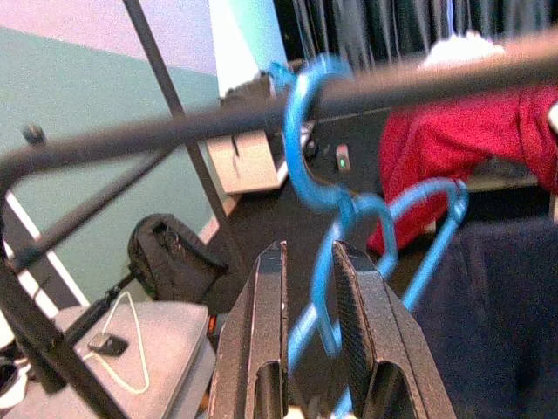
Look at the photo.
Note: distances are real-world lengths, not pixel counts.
d(pixel [143, 253], pixel [366, 397]) - 140.7cm
farther of pixel [143, 253] and pixel [397, 345] - pixel [143, 253]
distance from pixel [146, 326] to pixel [35, 304] - 72.3cm
sensor-to-pixel [403, 351] distance - 6.7cm
pixel [366, 397] or pixel [146, 326] in front - pixel [366, 397]
direct distance pixel [397, 345]–pixel [78, 321] - 109.5cm
